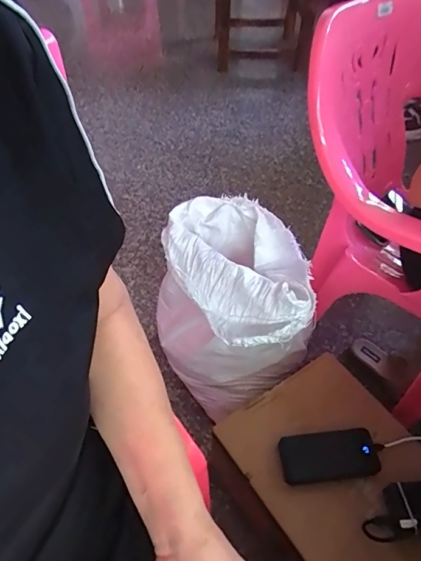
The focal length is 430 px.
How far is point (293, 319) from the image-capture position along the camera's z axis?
2.373 feet

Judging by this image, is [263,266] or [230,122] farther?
[230,122]

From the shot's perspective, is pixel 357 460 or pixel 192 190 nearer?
pixel 357 460

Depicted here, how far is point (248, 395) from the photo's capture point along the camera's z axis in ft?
2.891

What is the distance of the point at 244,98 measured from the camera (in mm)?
1973

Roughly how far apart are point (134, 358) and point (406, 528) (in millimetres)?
533

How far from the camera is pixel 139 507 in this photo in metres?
0.348

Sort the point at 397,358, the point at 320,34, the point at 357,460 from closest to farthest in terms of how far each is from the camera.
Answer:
the point at 320,34 → the point at 357,460 → the point at 397,358

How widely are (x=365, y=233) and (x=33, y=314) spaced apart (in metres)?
0.821

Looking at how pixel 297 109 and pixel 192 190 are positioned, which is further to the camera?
pixel 297 109

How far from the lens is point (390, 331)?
1.125 m

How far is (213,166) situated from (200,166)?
0.161ft

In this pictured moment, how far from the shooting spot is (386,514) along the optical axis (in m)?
0.657

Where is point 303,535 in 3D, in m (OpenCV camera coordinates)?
(0.141, 0.389, 0.652)

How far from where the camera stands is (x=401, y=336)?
1098mm

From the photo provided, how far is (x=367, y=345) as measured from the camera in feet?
3.411

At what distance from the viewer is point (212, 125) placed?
1683 millimetres

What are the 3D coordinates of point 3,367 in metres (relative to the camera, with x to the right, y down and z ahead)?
(-0.105, 0.044, 0.218)

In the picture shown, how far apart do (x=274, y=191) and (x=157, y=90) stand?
0.901 metres

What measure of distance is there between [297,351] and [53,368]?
0.736 m

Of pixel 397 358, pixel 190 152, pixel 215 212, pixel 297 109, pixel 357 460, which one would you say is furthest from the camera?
pixel 297 109

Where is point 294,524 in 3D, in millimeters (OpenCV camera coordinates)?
(129, 377, 661)

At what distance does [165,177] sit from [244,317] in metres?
0.872
